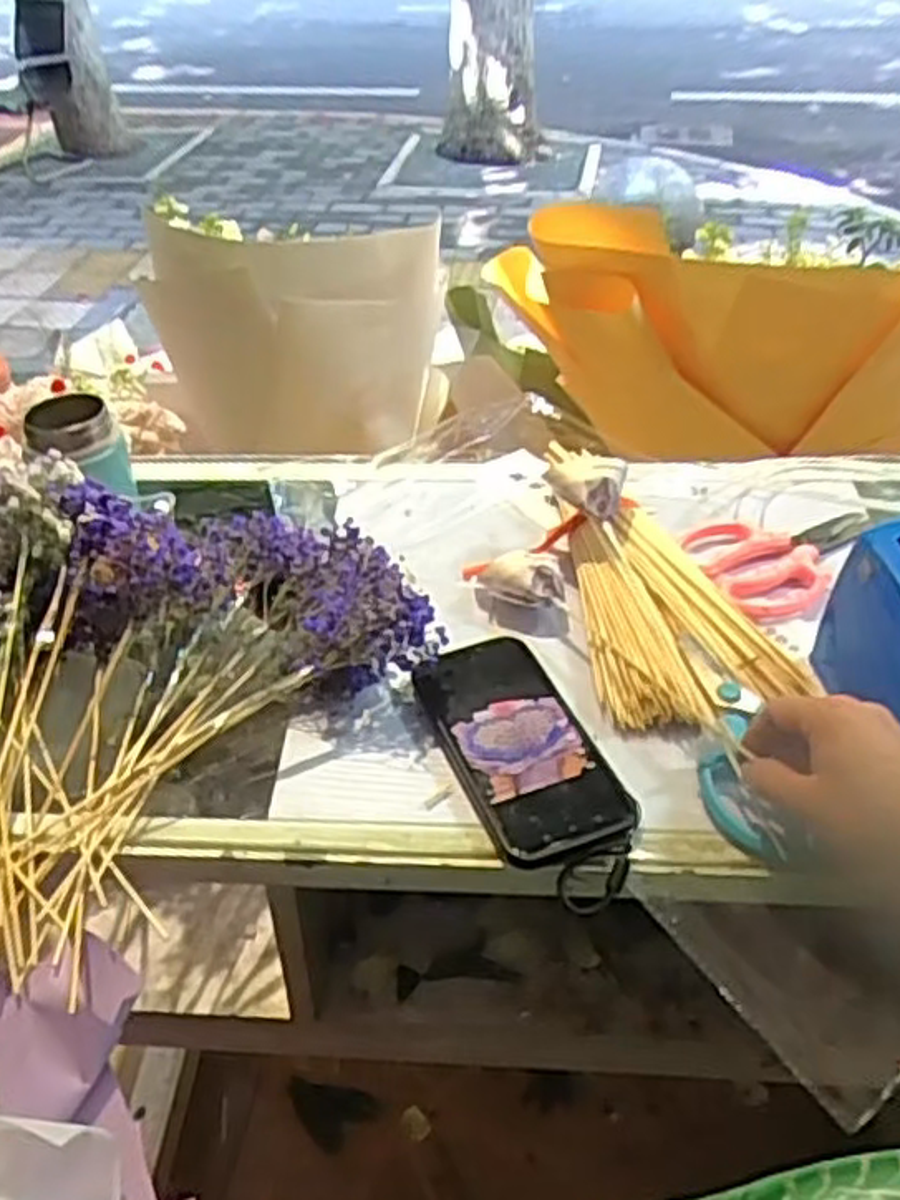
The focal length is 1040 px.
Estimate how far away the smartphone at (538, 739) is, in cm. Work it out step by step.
Edges: (466, 645), (581, 853)
True size parallel to the image plane ≈ 13.6 cm
Apparent size = √((581 − 466)² + (853 − 645)²) = 238 px
Depth = focal length × true size ÷ apparent size = 1040 × 13.6 ÷ 238 = 59.4 cm
